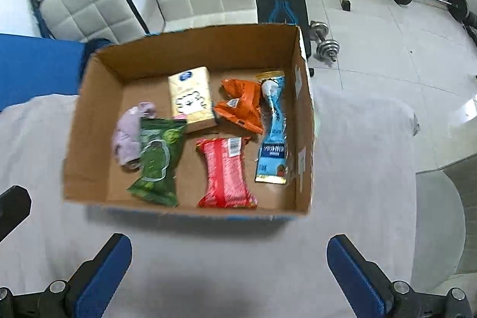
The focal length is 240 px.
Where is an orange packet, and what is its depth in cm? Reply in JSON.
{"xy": [240, 107], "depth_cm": 32.0}
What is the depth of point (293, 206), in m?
0.330
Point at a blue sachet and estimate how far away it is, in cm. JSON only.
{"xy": [274, 134], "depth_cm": 32.8}
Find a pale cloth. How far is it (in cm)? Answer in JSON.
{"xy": [357, 176], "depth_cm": 32.8}
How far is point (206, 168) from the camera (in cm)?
36.5
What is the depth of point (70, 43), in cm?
70.0
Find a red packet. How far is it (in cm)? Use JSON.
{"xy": [225, 173], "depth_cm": 32.5}
